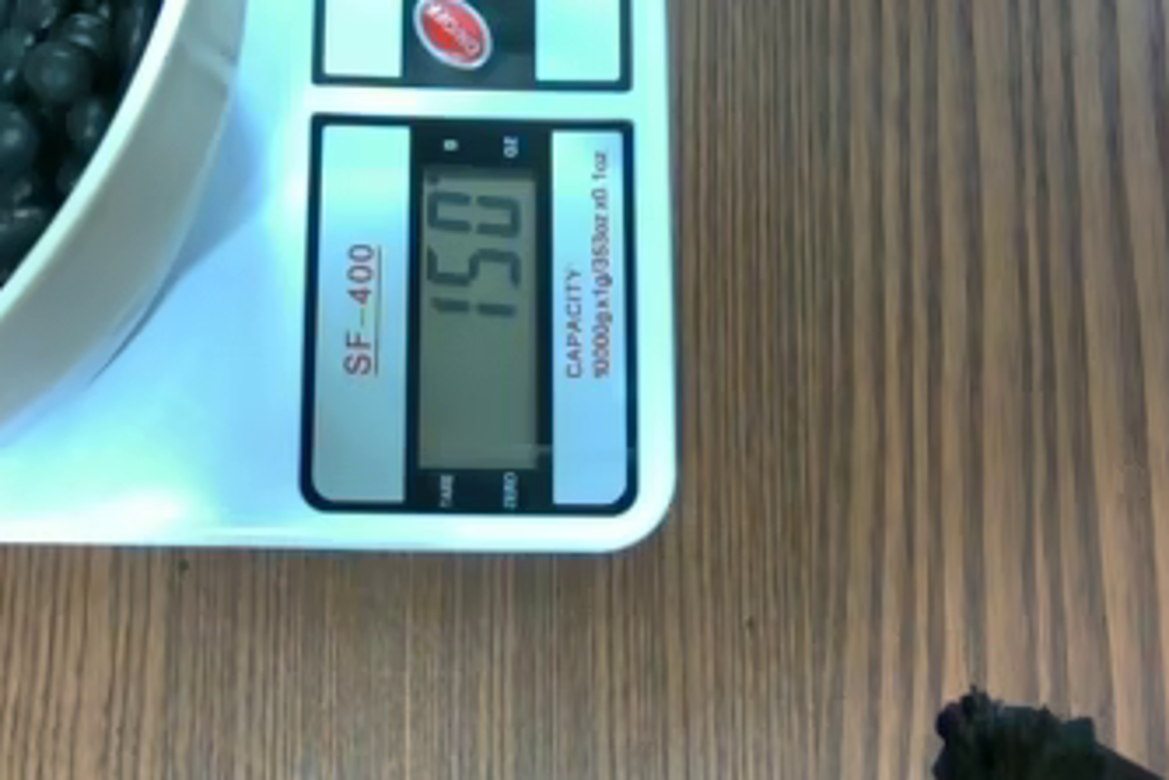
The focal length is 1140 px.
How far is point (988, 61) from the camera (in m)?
0.211
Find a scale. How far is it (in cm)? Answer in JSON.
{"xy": [386, 386], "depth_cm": 19.0}
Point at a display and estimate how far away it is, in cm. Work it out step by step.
Position in the image: (481, 204)
Edges: (477, 471), (484, 170)
Span in pixels = √((484 - 477)² + (471 - 170)²) = 301 px
True span ≈ 5.1 cm
Depth = focal length × true span / span in pixels = 1140 × 5.1 / 301 = 19.3 cm
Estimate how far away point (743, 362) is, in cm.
20.6
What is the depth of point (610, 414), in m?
0.190
